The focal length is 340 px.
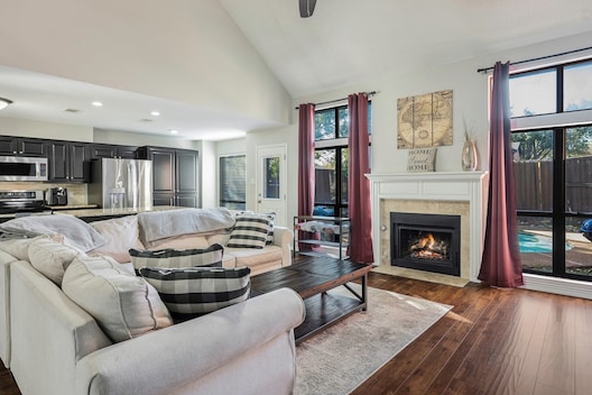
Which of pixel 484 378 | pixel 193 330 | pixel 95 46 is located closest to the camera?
pixel 193 330

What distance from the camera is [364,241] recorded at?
16.5 feet

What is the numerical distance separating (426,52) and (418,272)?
289 cm

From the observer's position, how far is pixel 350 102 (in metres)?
5.07

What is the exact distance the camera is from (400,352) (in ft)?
7.81

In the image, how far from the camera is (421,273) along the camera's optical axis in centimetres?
443

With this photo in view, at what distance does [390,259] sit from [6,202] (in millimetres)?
5986

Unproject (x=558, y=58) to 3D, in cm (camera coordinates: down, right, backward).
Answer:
(-150, 285, -342)

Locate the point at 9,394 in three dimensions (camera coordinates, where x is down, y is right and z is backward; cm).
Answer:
(112, -163, -209)

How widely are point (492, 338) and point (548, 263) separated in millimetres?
1886

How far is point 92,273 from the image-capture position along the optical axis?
4.78 feet

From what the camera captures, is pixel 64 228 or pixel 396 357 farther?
pixel 64 228

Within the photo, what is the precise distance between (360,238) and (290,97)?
284 centimetres

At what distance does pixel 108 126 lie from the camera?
6.33m

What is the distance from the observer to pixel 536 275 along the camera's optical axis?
3763 millimetres

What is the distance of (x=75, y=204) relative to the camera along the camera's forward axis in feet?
21.1

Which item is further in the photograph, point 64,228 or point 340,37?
point 340,37

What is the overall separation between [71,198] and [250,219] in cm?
421

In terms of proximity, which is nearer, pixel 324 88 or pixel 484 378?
pixel 484 378

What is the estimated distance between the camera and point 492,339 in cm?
254

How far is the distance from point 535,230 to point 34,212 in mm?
6837

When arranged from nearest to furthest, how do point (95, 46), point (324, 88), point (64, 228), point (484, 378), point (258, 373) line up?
point (258, 373)
point (484, 378)
point (64, 228)
point (95, 46)
point (324, 88)

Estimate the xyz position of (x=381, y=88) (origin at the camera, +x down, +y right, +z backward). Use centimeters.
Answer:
(-162, 128, -486)
